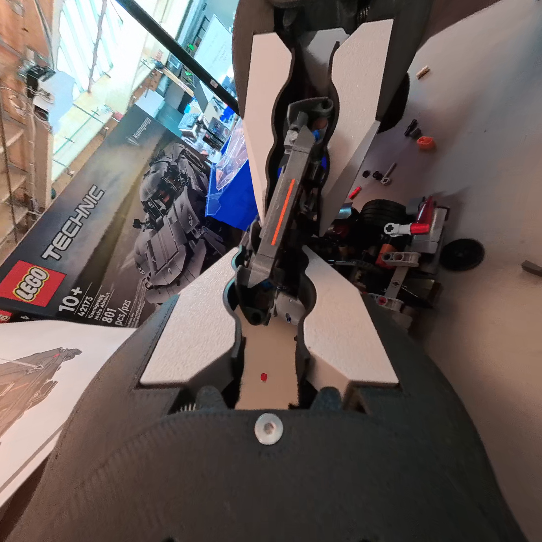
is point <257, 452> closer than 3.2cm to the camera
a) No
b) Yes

a)

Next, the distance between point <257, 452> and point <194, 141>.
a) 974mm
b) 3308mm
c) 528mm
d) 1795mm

b)

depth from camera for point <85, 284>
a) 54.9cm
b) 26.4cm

b)

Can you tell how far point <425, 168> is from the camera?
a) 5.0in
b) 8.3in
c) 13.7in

b)

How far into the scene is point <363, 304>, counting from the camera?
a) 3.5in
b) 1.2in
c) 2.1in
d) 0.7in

a)

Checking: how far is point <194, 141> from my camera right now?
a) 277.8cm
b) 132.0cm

a)

